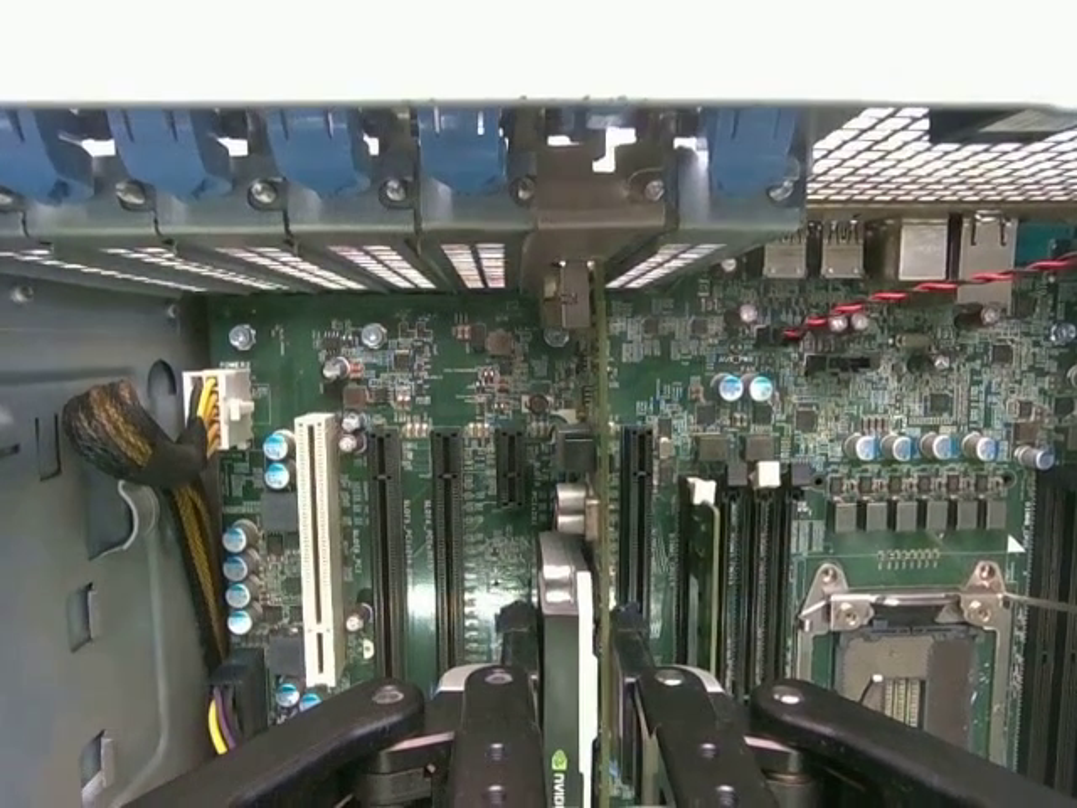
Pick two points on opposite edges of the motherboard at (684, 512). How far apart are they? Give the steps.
Real span ≈ 27.5 cm
Edge pixels: (222, 503), (1031, 520)
Apparent span = √((1031 − 222)² + (520 − 503)²) = 809 px
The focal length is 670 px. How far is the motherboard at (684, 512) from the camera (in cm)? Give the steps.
Depth = focal length × real span / apparent span = 670 × 27.5 / 809 = 22.8 cm
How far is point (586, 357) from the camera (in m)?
0.216
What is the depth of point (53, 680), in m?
0.149
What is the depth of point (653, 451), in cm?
21.3
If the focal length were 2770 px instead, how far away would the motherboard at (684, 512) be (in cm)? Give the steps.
Depth = focal length × real span / apparent span = 2770 × 27.5 / 809 = 94.2 cm
